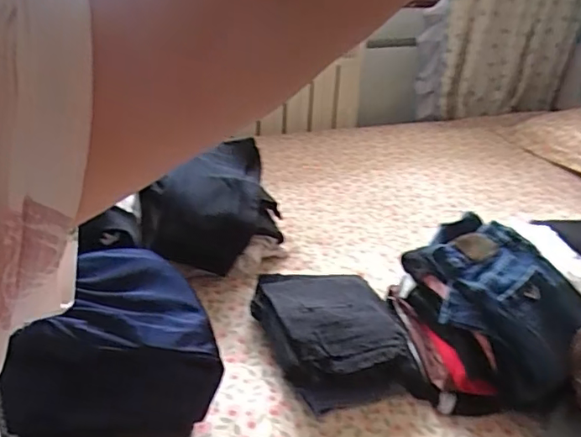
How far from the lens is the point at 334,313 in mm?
825

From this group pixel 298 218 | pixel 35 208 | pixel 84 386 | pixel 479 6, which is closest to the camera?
pixel 35 208

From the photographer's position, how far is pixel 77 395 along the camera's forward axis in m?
0.619

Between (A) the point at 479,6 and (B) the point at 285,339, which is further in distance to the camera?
(A) the point at 479,6

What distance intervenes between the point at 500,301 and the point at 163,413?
0.481 meters

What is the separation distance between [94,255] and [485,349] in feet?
1.882

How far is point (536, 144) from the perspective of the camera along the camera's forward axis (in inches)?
57.08

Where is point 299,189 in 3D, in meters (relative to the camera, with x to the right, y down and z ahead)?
(0.022, -0.071, 1.284)

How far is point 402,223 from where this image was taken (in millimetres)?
1191

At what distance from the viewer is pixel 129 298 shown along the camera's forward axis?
72.0 cm

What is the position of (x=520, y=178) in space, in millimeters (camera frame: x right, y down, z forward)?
(586, -102, 1340)

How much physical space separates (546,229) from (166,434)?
774 mm

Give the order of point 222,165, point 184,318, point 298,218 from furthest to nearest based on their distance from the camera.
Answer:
point 298,218 > point 222,165 > point 184,318

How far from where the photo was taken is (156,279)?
774 mm

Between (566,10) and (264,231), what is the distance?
1156mm

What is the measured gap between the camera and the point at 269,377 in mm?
801

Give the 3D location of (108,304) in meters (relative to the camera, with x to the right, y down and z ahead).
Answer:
(-0.239, 0.113, 0.690)

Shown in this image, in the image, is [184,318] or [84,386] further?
[184,318]

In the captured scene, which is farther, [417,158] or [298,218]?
[417,158]

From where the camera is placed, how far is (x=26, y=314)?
0.223 meters

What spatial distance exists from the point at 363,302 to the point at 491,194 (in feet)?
1.950

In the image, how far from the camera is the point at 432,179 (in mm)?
1333

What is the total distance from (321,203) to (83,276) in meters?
0.648
